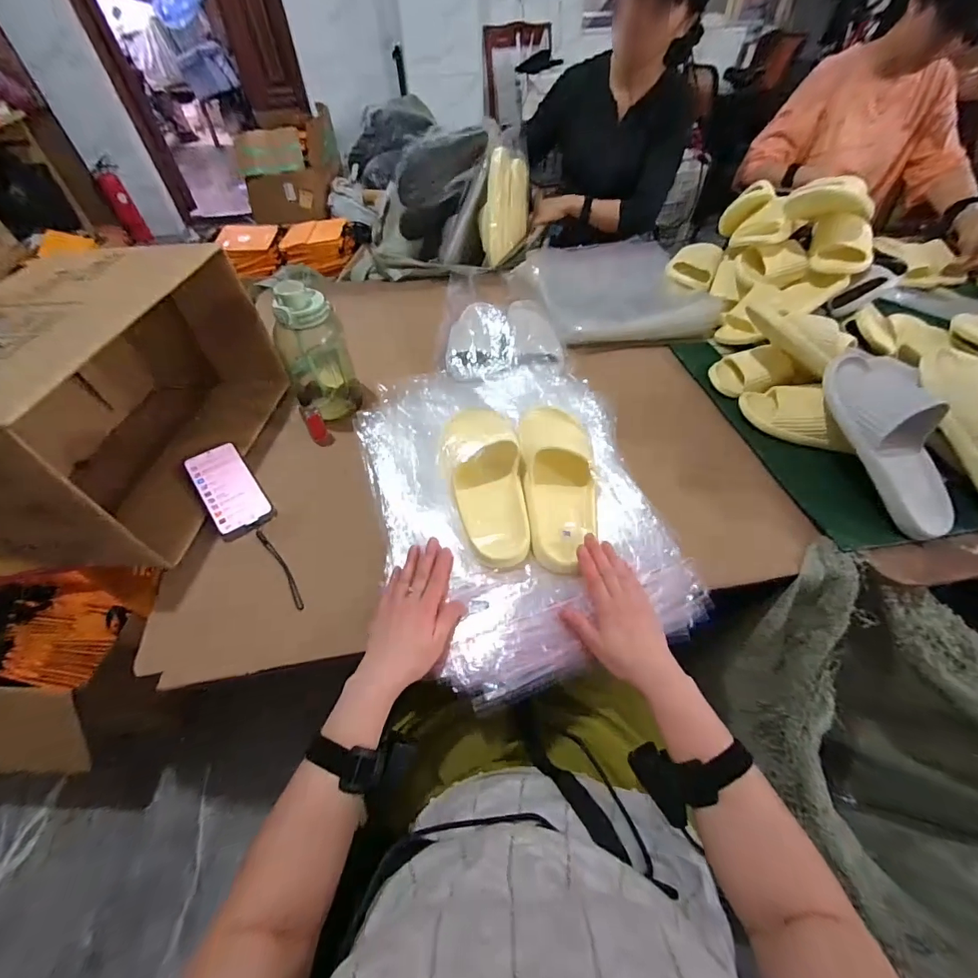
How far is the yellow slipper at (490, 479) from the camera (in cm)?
58.1
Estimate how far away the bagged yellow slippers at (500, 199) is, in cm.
115.9
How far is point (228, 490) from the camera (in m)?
0.629
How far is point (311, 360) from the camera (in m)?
0.648
